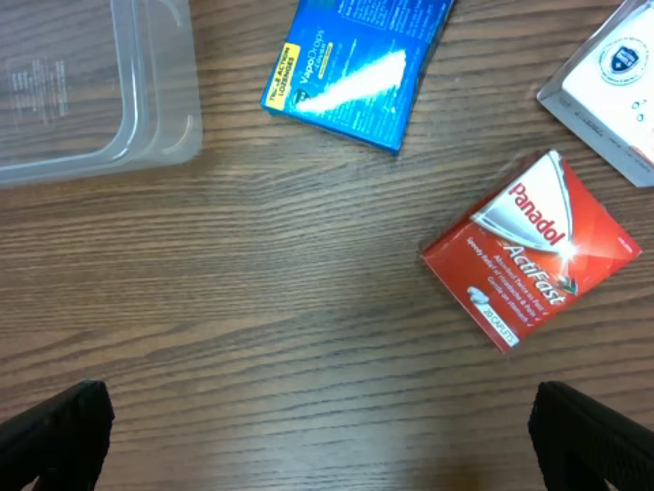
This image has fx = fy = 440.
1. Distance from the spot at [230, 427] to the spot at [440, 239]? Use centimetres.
It's about 18.5 centimetres.
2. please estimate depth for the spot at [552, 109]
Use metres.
Estimated at 0.245 metres.
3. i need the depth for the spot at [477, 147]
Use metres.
Roughly 0.259 metres from the viewpoint.
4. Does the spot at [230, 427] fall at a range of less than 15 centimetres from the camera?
No
